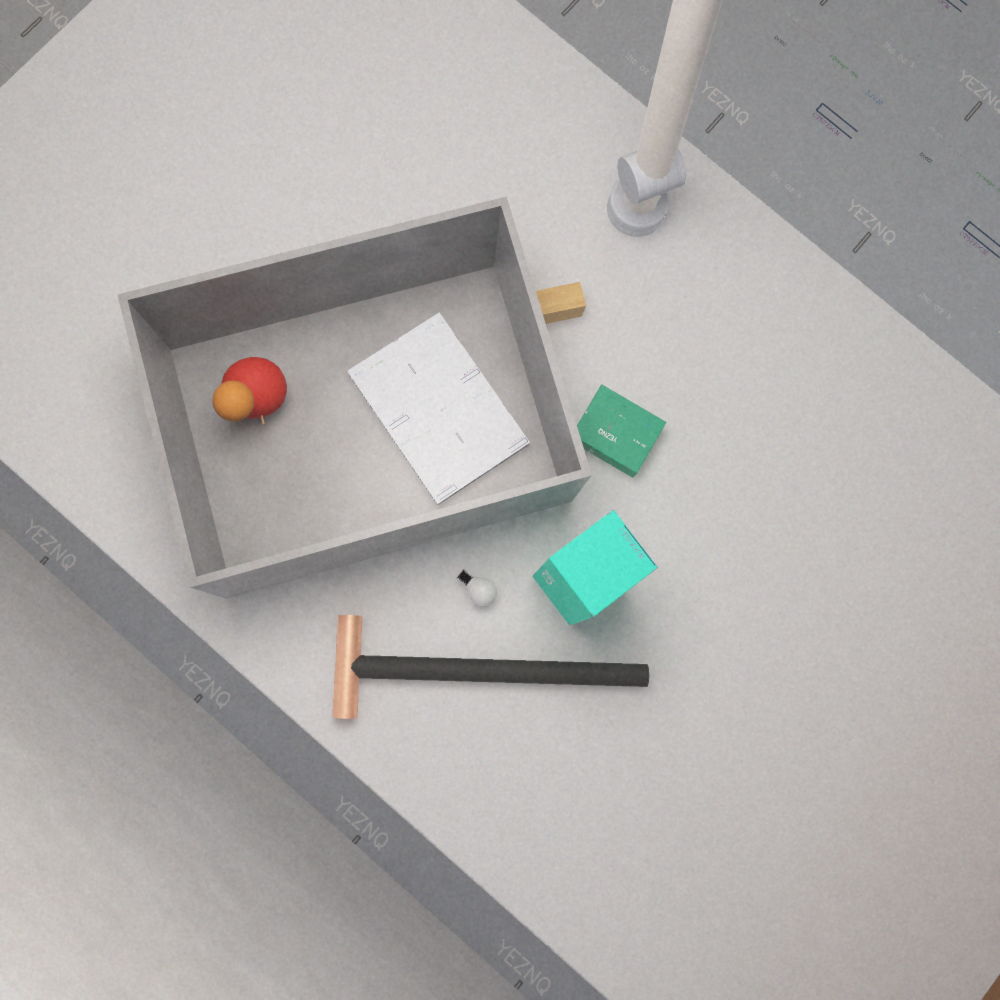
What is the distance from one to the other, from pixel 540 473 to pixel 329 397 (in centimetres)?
25.6

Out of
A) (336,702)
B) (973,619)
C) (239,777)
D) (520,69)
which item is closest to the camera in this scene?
(336,702)

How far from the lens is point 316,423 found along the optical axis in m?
1.204

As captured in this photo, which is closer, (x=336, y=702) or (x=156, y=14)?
(x=336, y=702)

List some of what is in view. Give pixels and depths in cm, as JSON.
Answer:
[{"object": "bulb", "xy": [479, 589], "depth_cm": 115.6}, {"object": "book", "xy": [438, 408], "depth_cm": 120.2}]

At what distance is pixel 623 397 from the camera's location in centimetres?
120.1

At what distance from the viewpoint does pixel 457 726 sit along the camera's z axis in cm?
116.3

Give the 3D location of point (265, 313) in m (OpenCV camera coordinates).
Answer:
(-0.261, -0.208, 1.182)

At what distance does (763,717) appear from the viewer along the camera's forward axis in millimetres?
1181

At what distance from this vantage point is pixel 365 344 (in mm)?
1222

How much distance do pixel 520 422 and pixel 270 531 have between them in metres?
0.308

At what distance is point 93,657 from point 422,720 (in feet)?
2.513

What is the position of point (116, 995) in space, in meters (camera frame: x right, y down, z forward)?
(-0.294, 0.380, 0.814)

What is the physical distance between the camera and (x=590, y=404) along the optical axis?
1197mm

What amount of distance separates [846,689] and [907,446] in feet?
0.960

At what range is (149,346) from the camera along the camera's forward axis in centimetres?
109.0

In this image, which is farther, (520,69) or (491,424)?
(520,69)

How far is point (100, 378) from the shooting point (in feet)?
3.947
